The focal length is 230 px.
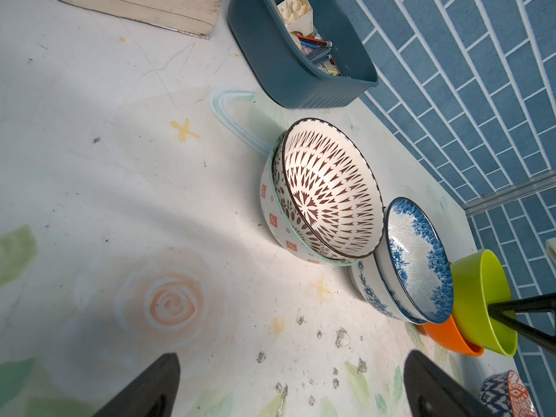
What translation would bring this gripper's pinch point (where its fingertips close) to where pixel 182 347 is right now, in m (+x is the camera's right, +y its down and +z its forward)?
(-0.064, 0.024, 0.050)

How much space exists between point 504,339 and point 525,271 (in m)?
0.539

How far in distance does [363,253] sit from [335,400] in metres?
0.123

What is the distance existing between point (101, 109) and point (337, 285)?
248mm

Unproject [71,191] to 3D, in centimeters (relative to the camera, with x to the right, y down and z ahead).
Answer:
(-12.1, -0.9, 14.4)

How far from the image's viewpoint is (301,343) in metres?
0.193

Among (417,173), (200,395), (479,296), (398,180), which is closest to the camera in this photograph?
(200,395)

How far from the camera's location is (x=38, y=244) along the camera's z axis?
4.99 inches

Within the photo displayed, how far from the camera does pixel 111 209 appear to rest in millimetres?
152

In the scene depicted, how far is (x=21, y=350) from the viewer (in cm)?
10.7

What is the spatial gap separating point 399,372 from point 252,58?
0.385 m

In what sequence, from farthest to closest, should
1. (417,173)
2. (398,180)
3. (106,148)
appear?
(417,173) → (398,180) → (106,148)

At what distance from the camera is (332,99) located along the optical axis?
0.370 metres

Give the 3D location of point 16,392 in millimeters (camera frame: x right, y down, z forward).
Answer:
(-112, 74, 101)

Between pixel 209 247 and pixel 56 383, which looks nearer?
pixel 56 383

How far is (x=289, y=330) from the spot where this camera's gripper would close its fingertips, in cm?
10.7

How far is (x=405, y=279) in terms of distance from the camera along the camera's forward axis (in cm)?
26.5

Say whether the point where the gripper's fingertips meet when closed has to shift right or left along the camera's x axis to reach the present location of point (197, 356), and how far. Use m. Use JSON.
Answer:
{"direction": "left", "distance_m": 0.055}

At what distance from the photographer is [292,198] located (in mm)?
157

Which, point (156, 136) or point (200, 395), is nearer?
point (200, 395)

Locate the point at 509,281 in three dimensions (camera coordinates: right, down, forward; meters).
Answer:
(0.666, 0.195, 0.621)

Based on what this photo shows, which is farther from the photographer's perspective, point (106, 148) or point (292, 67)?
point (292, 67)

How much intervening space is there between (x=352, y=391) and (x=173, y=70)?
32.2 centimetres

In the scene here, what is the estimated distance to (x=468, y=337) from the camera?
249 mm

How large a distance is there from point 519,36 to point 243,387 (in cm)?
67.6

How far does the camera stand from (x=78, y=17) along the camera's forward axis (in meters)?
0.192

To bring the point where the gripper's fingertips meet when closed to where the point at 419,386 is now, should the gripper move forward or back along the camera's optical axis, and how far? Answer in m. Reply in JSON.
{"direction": "back", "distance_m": 0.018}
